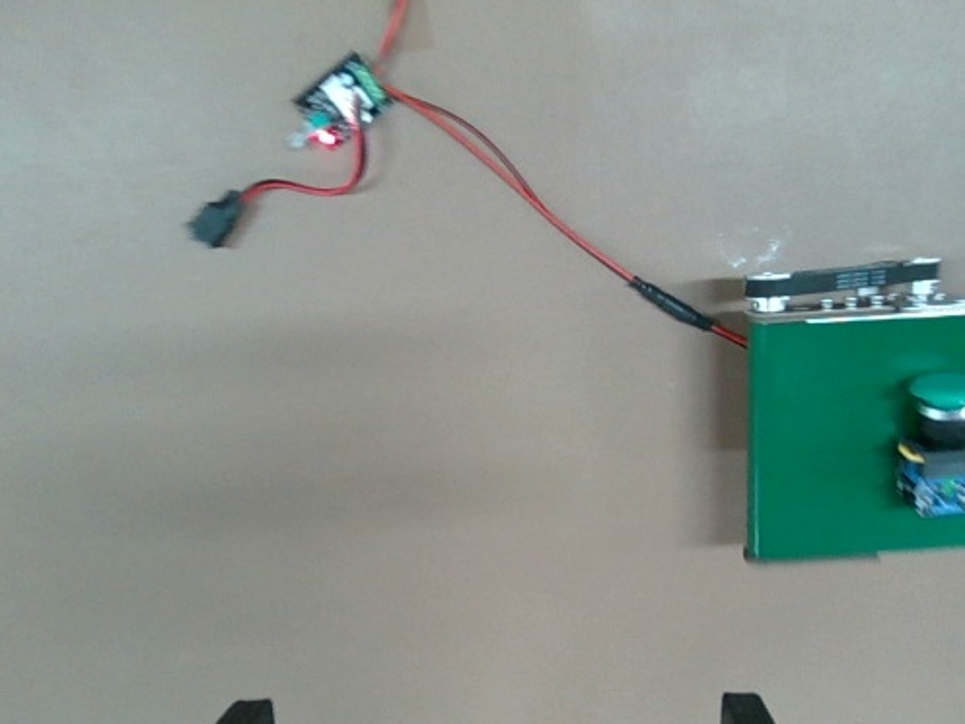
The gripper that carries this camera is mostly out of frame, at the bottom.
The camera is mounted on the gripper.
Along the approach direction, how far is the green button at (948,392) past the fingertips? Round it. 27 centimetres.
Please state the horizontal and vertical adjustment that aligns the gripper's axis with the green button at (948,392). Round it. Right: 24 centimetres, up: 6 centimetres.
